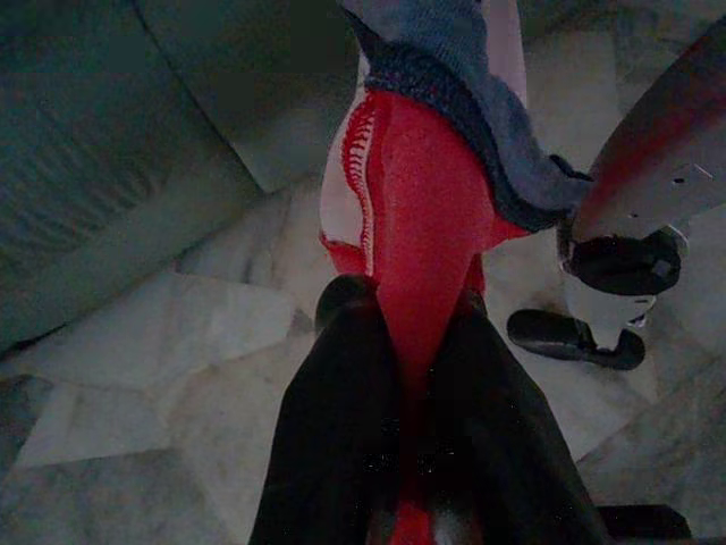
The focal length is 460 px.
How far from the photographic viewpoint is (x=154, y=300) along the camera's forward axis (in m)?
0.831

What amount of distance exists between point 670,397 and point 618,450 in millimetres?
100

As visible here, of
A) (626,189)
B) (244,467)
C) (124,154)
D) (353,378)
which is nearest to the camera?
(353,378)

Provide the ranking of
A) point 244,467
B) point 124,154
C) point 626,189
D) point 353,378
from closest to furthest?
point 353,378 < point 626,189 < point 124,154 < point 244,467

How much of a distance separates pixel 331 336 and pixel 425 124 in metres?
0.032

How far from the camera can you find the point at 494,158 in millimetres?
64

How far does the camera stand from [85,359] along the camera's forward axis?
826mm

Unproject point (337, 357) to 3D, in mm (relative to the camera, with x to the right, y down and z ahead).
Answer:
(-4, 11, 62)

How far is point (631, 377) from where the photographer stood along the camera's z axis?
0.623m

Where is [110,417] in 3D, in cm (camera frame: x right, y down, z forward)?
(-42.9, 24.4, 77.5)

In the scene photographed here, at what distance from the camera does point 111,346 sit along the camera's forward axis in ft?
2.696

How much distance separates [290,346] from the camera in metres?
0.743

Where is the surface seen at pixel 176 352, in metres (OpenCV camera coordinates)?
(-0.322, 0.137, 0.786)

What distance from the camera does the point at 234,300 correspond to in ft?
2.603

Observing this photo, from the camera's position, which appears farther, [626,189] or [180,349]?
[180,349]

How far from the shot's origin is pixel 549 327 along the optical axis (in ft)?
2.035

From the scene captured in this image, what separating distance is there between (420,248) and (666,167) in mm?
258

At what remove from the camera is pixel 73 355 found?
2.737 ft

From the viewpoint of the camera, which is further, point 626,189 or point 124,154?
point 124,154

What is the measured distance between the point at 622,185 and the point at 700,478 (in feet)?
1.597

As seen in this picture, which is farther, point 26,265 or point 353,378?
point 26,265

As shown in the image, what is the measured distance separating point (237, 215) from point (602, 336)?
0.578 m
